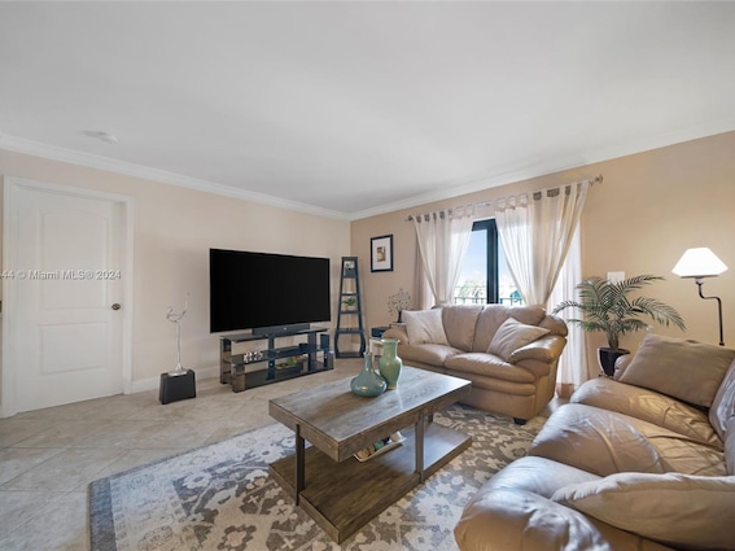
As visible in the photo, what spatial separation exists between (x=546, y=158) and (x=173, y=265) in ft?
14.1

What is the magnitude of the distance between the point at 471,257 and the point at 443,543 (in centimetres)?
327

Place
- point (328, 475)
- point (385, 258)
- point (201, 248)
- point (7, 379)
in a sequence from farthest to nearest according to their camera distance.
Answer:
point (385, 258), point (201, 248), point (7, 379), point (328, 475)

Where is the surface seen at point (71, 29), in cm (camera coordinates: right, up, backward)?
(-151, 126, -158)

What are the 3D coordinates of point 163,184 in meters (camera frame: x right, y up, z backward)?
(-2.33, 1.04, -3.53)

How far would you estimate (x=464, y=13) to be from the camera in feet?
4.84

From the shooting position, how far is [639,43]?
1.67m

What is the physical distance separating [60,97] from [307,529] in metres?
3.13

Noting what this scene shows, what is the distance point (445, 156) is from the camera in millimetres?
3137

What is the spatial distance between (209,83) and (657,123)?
346 centimetres

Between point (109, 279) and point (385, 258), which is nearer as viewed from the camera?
point (109, 279)

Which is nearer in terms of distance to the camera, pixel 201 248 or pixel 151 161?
pixel 151 161

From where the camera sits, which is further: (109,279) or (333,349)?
(333,349)

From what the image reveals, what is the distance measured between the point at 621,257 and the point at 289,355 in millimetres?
3788

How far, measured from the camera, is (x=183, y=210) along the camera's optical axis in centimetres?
367

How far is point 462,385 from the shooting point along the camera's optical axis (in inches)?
84.7

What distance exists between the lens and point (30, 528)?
1489 millimetres

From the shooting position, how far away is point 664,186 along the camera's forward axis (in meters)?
2.74

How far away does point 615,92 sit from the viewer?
2.10 metres

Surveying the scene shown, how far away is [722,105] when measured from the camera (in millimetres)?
2280

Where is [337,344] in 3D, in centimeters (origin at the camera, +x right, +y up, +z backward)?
(-49, -112, -501)

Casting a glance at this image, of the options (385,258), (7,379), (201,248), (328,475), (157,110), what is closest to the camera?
(328,475)

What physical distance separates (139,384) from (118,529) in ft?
7.39
